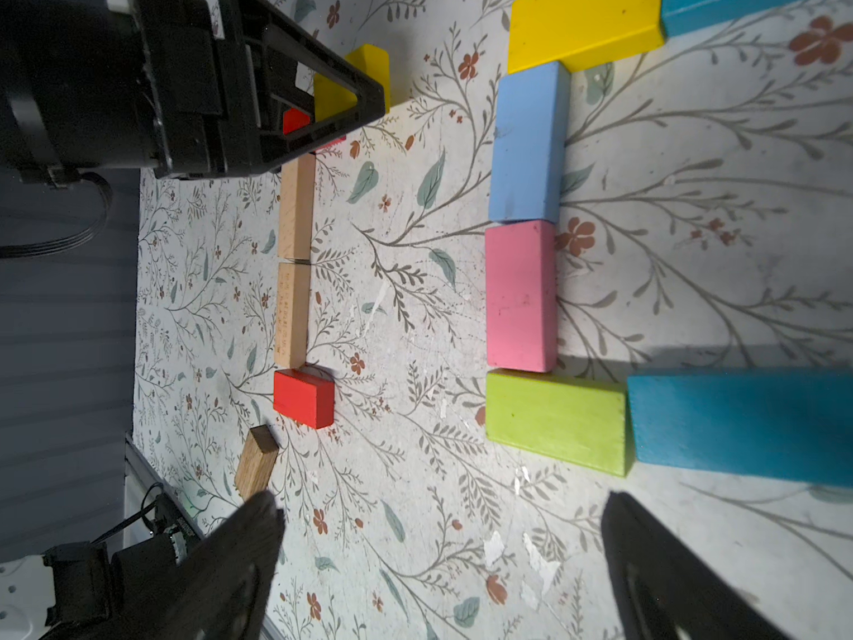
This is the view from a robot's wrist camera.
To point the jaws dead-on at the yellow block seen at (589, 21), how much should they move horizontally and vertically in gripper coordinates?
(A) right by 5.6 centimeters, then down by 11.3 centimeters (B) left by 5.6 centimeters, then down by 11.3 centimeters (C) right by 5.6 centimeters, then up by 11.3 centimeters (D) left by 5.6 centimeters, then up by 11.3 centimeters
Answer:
C
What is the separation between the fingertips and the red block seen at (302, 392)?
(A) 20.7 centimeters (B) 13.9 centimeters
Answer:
A
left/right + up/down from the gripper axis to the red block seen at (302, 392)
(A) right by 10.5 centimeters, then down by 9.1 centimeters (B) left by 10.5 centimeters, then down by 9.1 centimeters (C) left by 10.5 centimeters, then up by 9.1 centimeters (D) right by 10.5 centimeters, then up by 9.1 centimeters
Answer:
B
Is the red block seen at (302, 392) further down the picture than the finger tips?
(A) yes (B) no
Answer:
B
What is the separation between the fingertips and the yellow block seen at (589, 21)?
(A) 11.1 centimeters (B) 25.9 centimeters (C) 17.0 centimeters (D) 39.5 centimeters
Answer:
C
